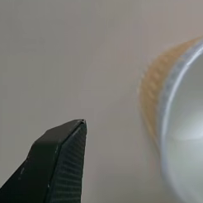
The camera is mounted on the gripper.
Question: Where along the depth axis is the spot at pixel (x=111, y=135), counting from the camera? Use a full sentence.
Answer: In camera coordinates, the spot at pixel (x=111, y=135) has a depth of 177 millimeters.

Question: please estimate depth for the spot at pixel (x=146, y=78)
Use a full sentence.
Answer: The depth at the spot at pixel (x=146, y=78) is 177 millimeters.

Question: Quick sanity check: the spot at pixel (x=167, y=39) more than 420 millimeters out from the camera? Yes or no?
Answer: No.

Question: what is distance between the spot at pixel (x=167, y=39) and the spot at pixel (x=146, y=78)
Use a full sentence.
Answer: The distance from the spot at pixel (x=167, y=39) to the spot at pixel (x=146, y=78) is 24 millimeters.

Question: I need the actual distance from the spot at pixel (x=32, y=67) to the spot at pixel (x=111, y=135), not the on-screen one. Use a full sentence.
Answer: The direct distance between the spot at pixel (x=32, y=67) and the spot at pixel (x=111, y=135) works out to 54 millimeters.

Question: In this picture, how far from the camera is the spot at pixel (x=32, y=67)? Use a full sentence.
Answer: The spot at pixel (x=32, y=67) is at a depth of 170 millimeters.

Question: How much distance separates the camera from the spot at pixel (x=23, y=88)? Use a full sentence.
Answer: The estimated depth of the spot at pixel (x=23, y=88) from the camera is 171 millimeters.

